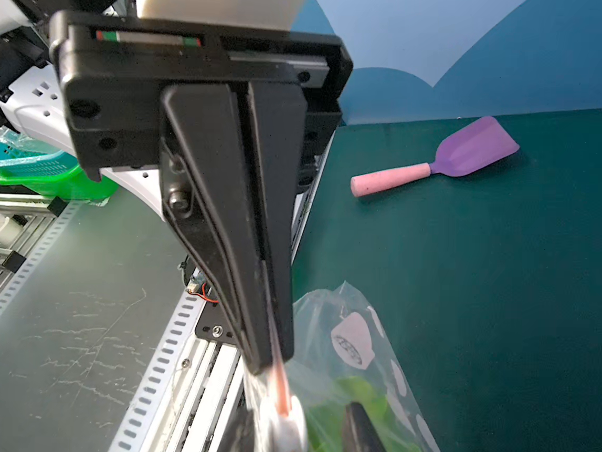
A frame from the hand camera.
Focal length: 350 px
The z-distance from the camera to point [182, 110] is 98 millimetres.
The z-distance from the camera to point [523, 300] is 358 millimetres.
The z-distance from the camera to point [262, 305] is 105 millimetres.
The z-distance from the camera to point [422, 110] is 583 millimetres.
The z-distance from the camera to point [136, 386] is 423 millimetres.
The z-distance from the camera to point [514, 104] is 520 millimetres.
